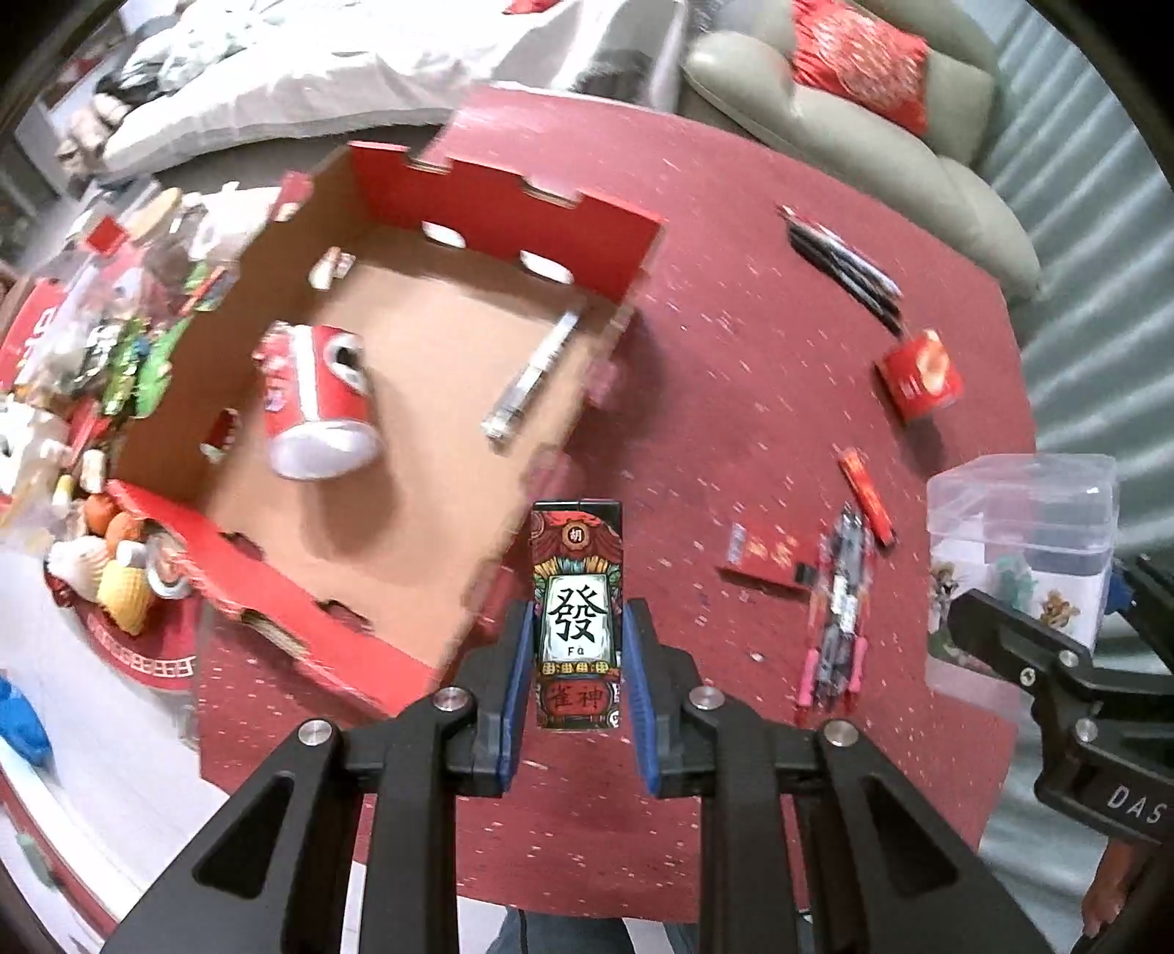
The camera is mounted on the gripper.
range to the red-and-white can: 0.198 m.
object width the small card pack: 0.024 m.
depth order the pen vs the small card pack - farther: The pen.
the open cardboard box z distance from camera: 0.275 m.
